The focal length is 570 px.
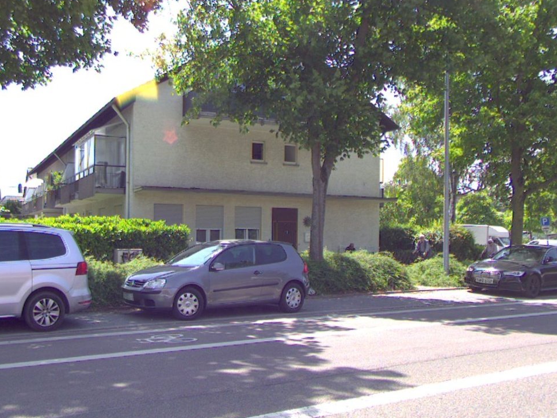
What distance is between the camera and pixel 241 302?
1265cm

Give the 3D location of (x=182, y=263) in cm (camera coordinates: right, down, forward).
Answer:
(-184, 101, 1070)

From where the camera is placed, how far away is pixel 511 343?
8.18 meters

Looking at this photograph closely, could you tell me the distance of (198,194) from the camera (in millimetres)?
23103

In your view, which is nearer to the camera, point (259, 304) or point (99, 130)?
point (259, 304)

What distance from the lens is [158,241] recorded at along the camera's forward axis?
17.3m

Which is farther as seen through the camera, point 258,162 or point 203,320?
point 258,162

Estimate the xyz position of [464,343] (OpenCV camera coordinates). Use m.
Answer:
(2.46, 1.76, 8.13)

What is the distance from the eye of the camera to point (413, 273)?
64.9 ft

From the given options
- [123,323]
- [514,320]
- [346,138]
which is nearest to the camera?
[123,323]

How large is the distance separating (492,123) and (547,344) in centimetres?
1464

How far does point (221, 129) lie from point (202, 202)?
3.07 metres

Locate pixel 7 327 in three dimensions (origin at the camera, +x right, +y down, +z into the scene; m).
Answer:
(-4.31, 1.82, 8.42)

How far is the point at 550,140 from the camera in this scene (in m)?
25.5

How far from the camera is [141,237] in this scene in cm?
1698

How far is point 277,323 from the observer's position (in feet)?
32.1

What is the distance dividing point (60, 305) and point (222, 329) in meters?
2.74

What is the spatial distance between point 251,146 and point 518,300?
14545 millimetres

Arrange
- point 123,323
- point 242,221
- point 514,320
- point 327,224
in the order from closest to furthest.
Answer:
point 123,323 → point 514,320 → point 242,221 → point 327,224

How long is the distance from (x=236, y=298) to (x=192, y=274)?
3.78 feet

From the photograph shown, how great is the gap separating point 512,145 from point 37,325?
19.6 meters

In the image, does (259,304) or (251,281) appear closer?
(251,281)

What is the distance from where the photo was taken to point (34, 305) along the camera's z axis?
28.6ft
